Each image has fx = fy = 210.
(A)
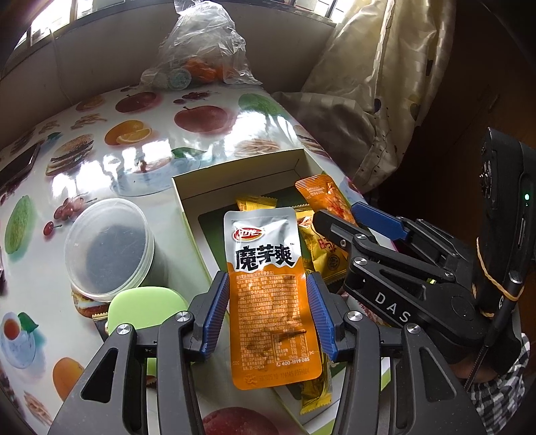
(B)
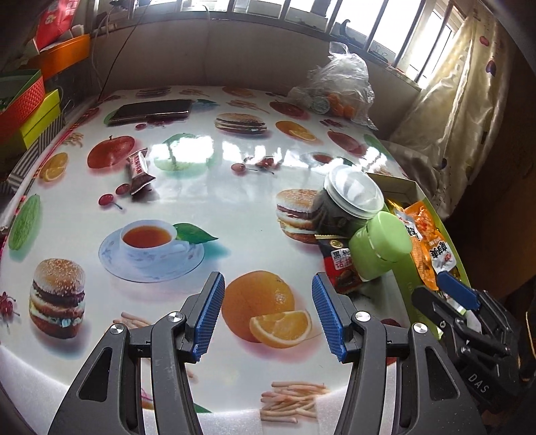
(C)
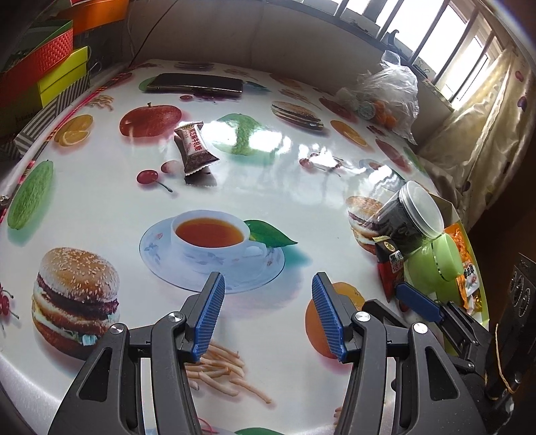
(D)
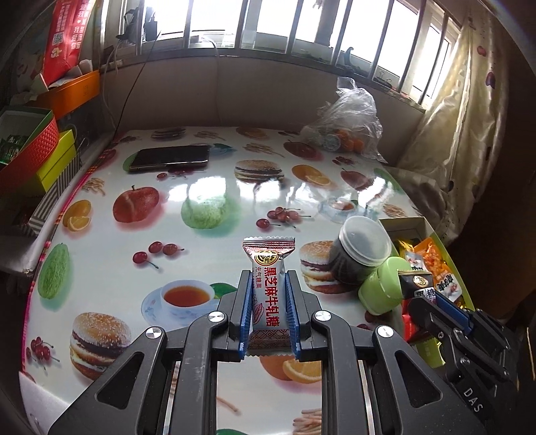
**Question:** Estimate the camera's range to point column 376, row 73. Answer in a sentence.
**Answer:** It's about 48.7 cm away.

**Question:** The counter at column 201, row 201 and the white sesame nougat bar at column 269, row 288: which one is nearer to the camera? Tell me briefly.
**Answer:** The white sesame nougat bar, I think.

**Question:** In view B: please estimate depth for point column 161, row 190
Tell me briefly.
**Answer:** 21.1 cm or so.

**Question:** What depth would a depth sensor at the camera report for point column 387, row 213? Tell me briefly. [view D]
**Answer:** 36.1 cm from the camera.

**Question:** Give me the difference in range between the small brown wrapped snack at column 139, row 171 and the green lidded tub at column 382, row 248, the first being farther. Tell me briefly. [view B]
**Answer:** Looks like 3.6 cm.

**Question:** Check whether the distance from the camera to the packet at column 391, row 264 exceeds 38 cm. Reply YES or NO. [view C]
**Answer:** NO

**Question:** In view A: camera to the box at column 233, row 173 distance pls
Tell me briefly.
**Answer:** 19.7 cm, roughly.

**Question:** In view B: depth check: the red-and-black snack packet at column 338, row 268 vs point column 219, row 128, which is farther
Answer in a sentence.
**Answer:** The more distant is point column 219, row 128.

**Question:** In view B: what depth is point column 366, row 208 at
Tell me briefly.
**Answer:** Estimated at 18.1 cm.

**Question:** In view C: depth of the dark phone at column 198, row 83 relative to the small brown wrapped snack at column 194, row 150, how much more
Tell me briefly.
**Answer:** Close to 9.5 cm.

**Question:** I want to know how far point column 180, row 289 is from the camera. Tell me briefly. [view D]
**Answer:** Roughly 20.7 cm.

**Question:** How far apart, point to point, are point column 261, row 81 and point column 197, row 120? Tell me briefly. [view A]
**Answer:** Roughly 36.5 cm.

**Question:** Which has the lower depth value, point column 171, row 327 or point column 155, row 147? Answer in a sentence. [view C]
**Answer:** Point column 171, row 327 sits closer.

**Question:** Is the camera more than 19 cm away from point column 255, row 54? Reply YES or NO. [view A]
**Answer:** YES

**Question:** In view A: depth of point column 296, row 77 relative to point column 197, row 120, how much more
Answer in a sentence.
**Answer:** It's 25.6 cm farther away.

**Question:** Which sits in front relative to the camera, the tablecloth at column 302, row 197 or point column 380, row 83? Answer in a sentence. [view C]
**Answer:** The tablecloth at column 302, row 197 is the nearer one.

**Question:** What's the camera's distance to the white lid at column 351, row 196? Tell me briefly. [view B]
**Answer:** Roughly 18.5 cm.

